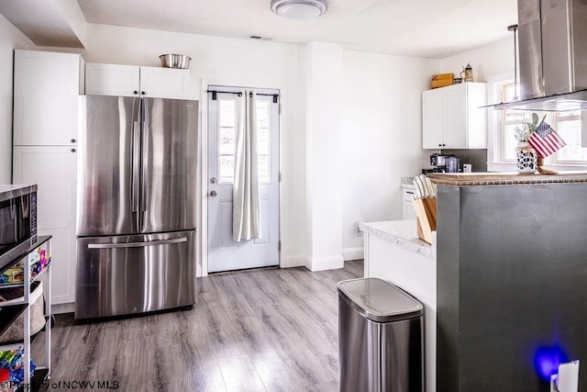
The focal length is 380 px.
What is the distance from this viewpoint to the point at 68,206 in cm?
318

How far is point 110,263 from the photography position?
3148 mm

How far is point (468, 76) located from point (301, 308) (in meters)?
3.64

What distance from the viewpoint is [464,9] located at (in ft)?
12.0

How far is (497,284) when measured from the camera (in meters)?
1.57

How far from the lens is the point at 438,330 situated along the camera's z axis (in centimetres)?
162

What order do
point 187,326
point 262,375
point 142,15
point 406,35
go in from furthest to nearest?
point 406,35, point 142,15, point 187,326, point 262,375

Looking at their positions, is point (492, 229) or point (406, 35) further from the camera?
point (406, 35)

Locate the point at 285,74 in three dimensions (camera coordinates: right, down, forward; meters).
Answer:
(-0.10, -1.49, 4.64)

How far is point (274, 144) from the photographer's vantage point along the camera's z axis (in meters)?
4.64

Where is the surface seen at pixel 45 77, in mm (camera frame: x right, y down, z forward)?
(-2057, -981, 3125)

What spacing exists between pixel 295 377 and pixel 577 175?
1839 millimetres

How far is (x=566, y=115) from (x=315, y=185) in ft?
9.28

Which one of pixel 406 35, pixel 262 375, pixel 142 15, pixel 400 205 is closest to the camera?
pixel 262 375

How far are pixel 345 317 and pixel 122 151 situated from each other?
237cm

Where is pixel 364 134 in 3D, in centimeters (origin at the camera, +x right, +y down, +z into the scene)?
(97, -84, 515)

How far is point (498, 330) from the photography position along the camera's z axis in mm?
1583

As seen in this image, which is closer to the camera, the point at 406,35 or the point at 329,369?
the point at 329,369

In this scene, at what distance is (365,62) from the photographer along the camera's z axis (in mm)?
5098

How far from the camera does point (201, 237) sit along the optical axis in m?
4.32

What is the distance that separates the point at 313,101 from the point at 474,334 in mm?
3434

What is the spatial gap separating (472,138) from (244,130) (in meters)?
2.89
